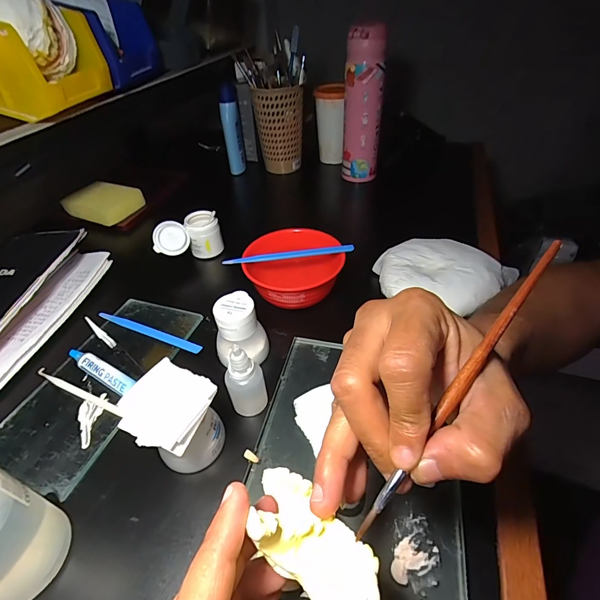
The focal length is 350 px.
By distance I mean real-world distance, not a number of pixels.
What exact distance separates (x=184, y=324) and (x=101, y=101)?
29.1 cm

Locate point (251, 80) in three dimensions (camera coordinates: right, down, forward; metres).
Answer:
(-0.080, -0.366, 0.592)

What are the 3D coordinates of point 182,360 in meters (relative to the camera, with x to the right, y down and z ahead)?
(-0.117, 0.060, 0.353)

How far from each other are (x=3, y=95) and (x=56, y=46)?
7.1 cm

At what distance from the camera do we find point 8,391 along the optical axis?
0.333m

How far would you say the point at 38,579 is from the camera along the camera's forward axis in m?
0.226

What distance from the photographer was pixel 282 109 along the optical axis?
0.590 metres

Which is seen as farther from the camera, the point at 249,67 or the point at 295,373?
the point at 249,67

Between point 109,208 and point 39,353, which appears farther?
point 109,208

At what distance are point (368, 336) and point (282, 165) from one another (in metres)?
0.560

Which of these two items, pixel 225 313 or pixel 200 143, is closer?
pixel 225 313

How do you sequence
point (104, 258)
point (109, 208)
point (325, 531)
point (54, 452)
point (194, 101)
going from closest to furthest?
point (325, 531), point (54, 452), point (104, 258), point (109, 208), point (194, 101)

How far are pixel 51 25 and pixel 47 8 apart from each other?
17 mm

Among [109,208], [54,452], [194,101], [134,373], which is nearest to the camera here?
[54,452]

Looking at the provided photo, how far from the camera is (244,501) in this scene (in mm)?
135

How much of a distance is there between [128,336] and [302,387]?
19.7cm

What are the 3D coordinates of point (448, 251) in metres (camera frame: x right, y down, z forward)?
(0.163, -0.053, 0.389)

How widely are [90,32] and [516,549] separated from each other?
59.2cm

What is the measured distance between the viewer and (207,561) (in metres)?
0.118

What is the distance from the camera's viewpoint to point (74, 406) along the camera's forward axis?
0.315 meters

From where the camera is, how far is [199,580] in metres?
0.114

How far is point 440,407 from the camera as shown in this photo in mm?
166

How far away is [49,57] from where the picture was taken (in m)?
0.351
